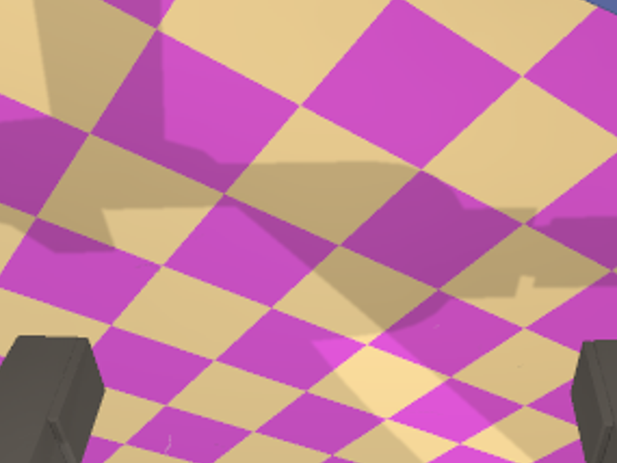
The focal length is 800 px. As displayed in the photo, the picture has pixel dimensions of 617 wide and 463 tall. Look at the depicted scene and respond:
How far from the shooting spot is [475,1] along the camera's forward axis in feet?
0.322

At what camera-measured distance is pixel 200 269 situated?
140 mm

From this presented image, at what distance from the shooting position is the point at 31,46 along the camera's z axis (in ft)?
0.347

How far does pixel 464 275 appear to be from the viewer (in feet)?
0.458

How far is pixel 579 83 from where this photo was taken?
4.21 inches

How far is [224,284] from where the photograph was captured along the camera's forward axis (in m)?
0.143

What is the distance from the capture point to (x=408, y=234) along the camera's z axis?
13.2 centimetres
